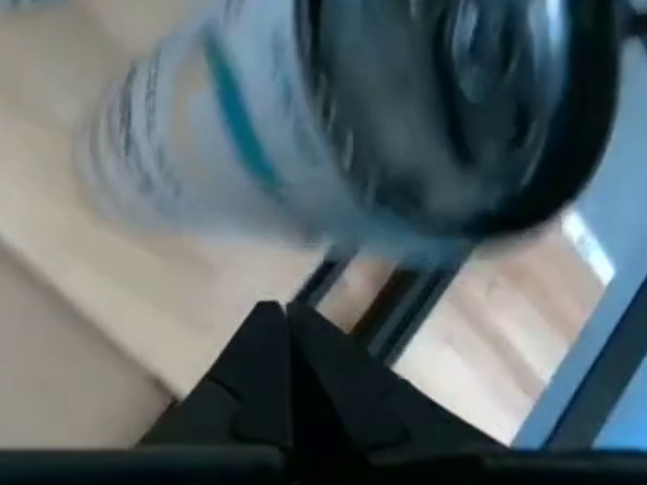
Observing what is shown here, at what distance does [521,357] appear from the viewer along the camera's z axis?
376 millimetres

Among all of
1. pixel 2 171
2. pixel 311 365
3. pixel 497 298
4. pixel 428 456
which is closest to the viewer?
pixel 428 456

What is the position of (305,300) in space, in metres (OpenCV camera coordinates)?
(-0.008, 0.024, 0.258)

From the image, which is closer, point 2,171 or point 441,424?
point 441,424

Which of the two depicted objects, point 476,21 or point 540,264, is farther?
point 540,264

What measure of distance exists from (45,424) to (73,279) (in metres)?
0.075

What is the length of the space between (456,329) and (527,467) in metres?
0.313

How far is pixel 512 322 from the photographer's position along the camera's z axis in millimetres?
370

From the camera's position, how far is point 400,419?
6.7cm

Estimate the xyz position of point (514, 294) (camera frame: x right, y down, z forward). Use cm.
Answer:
(10.8, 3.0, 37.1)

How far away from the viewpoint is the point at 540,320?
0.385 meters

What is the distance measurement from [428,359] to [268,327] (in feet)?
0.825

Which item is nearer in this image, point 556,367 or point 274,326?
point 274,326

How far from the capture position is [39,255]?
19.5cm

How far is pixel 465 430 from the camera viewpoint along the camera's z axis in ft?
0.219

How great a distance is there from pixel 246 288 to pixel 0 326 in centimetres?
10.0

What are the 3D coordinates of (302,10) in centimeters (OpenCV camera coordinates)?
(-0.4, -3.6, 9.4)

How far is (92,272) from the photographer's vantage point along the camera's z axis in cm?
20.5

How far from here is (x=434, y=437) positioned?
0.064m

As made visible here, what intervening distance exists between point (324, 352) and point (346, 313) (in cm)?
19.6

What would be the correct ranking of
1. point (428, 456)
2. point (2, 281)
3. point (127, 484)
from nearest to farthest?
point (127, 484) < point (428, 456) < point (2, 281)

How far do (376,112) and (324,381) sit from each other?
0.151ft

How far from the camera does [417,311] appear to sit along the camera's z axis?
1.024 feet
